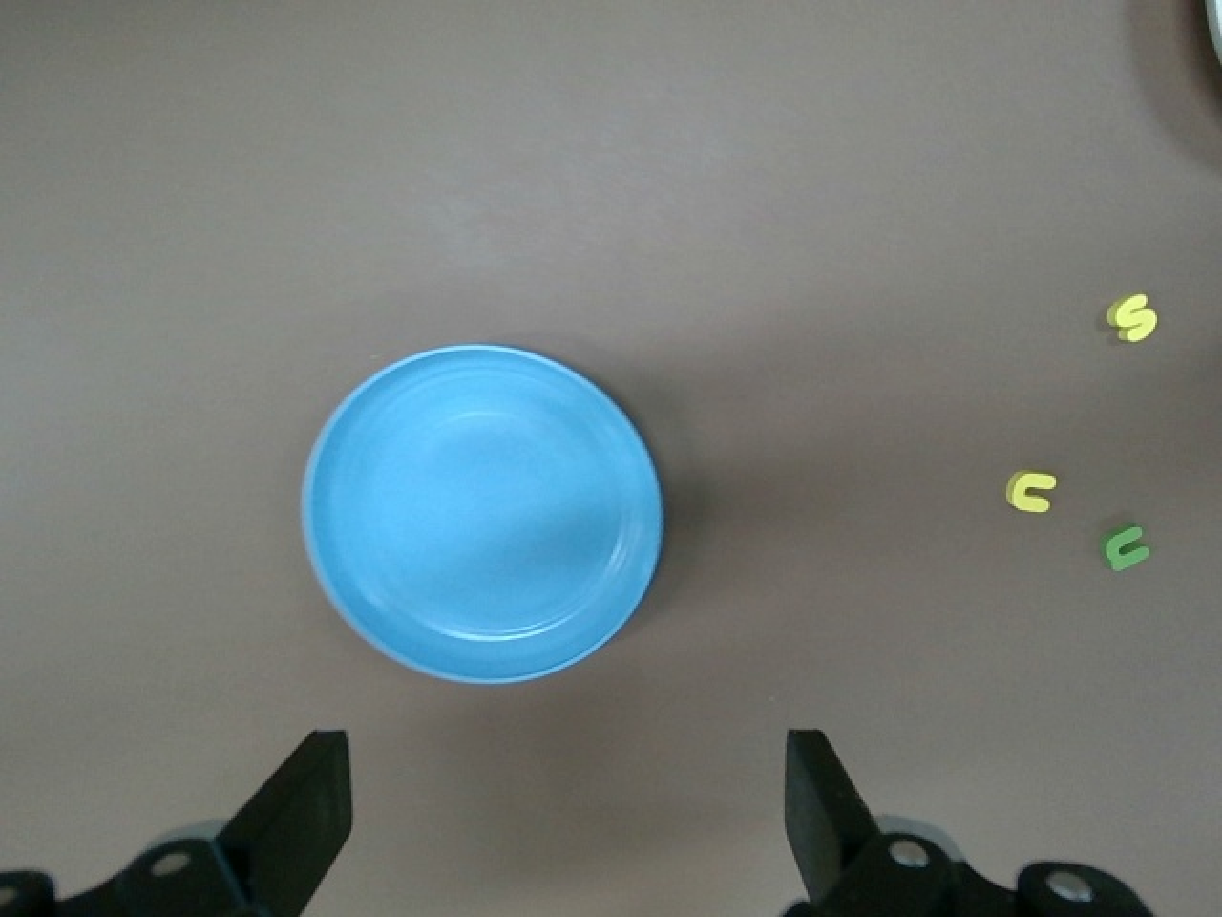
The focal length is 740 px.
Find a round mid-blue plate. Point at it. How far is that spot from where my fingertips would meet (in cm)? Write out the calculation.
Where the fingertips would meet: pixel (570, 746), depth ≈ 16.4 cm
Round mid-blue plate: pixel (482, 495), depth ≈ 42.7 cm
Ahead = object depth − fingertip depth = 42.7 − 16.4 = 26.3 cm
Right of the fingertips ≈ -6.7 cm
Down from the fingertips ≈ -4.6 cm
Straight-line distance = √(ahead² + right² + down²) = √(26.3² + (-6.7)² + (-4.6)²) = 27.5 cm
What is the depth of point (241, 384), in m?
0.415
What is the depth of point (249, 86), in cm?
37.8
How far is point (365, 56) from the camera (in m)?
0.376
